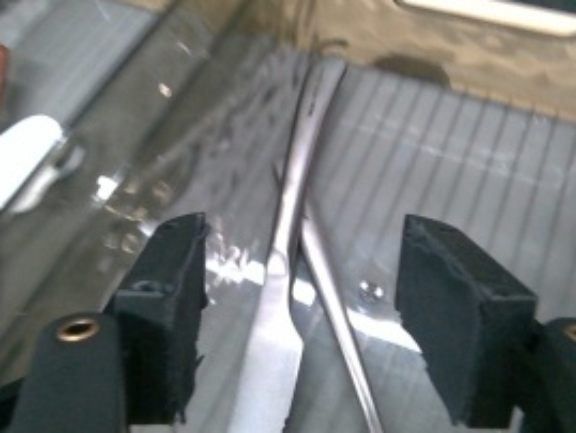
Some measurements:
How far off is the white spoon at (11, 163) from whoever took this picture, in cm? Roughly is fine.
21
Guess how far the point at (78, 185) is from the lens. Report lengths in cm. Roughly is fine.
15
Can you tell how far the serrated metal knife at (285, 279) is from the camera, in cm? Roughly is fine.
19
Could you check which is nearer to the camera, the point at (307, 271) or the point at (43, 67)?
point at (307, 271)
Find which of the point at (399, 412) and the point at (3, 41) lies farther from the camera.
point at (3, 41)
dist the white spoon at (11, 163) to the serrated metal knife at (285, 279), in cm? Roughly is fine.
14
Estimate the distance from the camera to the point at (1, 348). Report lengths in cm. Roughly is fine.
15
